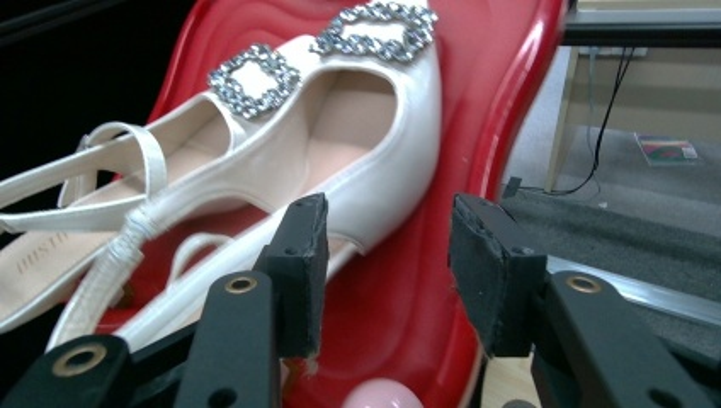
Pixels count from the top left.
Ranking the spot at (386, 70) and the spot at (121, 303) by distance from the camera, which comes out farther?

the spot at (121, 303)

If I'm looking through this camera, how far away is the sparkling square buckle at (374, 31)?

Its depth is about 18.7 cm.

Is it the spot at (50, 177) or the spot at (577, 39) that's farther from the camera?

The more distant is the spot at (577, 39).

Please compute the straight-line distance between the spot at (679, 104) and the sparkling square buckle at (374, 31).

Close to 136.2 cm.

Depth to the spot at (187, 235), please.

The spot at (187, 235) sits about 23.4 cm away.

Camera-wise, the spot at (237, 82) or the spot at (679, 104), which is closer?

It's the spot at (237, 82).

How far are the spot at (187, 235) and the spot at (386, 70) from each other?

About 15.9 cm.

